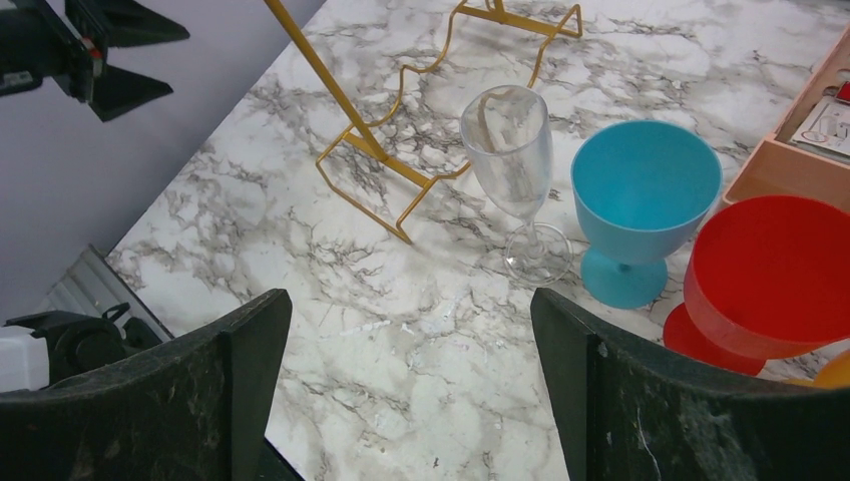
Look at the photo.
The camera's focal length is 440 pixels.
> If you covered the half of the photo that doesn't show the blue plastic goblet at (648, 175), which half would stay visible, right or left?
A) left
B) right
B)
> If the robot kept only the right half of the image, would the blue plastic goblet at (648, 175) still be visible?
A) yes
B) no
A)
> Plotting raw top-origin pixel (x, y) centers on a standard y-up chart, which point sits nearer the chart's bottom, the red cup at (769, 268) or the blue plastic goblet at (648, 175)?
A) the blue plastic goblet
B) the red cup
A)
